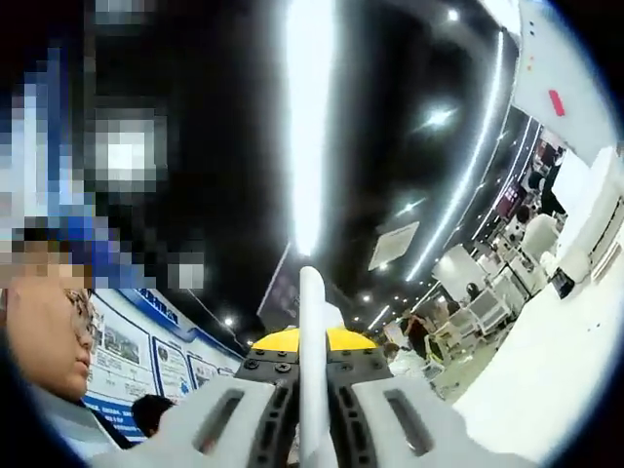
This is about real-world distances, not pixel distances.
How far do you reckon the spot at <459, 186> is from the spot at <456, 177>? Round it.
0.3 metres

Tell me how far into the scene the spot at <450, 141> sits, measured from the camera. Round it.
2.4 metres

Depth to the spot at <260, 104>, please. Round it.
1.5 metres

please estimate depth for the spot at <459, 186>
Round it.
3.1 metres

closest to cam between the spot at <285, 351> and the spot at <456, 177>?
the spot at <285, 351>

